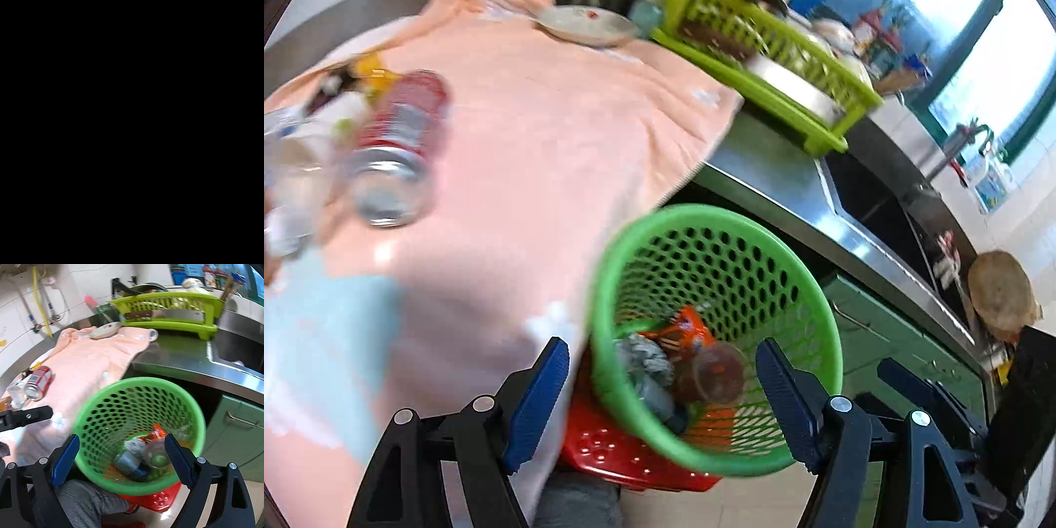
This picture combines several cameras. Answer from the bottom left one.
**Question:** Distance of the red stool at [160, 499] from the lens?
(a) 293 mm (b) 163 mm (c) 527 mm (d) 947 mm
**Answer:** a

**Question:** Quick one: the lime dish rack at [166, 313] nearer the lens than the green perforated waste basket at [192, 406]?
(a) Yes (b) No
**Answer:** b

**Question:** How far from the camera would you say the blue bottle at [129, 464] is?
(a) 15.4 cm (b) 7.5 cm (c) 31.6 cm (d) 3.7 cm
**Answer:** c

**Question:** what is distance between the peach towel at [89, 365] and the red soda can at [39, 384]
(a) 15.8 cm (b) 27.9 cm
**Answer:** a

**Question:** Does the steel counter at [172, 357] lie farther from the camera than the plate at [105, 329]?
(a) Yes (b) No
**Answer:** b

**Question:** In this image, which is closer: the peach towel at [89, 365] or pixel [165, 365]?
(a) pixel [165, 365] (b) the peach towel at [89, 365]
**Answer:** a

